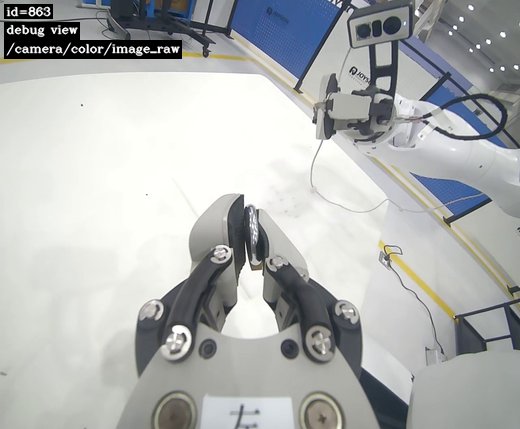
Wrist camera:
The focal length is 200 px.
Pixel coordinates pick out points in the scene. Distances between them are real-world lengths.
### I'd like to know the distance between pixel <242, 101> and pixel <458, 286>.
Around 309.6cm

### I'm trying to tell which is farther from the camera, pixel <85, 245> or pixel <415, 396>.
Pixel <415, 396>

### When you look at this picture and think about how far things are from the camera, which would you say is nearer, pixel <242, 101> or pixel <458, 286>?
Pixel <242, 101>

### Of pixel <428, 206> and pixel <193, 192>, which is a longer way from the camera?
Pixel <428, 206>

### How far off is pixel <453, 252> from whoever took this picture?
Around 247.8cm

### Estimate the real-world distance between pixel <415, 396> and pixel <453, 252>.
Around 330.3cm

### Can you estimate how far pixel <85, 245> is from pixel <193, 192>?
Around 13.7cm

